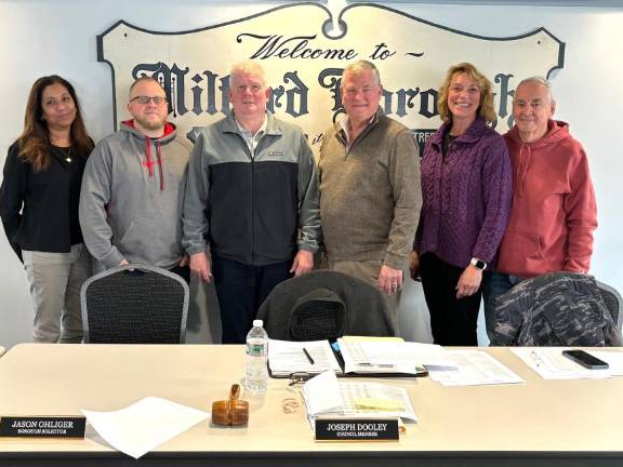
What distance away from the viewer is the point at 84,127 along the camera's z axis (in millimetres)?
3235

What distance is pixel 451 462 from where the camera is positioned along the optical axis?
1.40 meters

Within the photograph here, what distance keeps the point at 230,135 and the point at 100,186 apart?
26.2 inches

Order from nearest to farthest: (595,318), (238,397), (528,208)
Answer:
1. (238,397)
2. (595,318)
3. (528,208)

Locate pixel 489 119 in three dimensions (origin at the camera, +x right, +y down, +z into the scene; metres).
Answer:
(0.89, -0.57, 3.05)

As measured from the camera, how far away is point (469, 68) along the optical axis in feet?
10.1

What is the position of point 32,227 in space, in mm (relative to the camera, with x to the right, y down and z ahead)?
(-1350, -29, 2986)

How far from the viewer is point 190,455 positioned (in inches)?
54.0

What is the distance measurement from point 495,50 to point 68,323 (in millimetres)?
2733

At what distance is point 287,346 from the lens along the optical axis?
2039mm

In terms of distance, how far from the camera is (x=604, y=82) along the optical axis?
3.45 meters

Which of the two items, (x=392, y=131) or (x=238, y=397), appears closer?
(x=238, y=397)

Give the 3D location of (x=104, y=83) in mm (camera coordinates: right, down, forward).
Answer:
(-1102, -797, 3269)

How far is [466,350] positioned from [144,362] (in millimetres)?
1070

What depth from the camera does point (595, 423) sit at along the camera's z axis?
1537mm

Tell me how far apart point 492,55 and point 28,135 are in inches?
96.7

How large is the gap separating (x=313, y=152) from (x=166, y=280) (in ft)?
3.96

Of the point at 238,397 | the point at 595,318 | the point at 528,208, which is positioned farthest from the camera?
the point at 528,208

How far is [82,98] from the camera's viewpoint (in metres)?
3.28

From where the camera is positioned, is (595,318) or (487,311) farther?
(487,311)

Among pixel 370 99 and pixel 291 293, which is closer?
pixel 291 293

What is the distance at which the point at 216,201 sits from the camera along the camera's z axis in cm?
294

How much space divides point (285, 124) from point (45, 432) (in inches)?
78.3
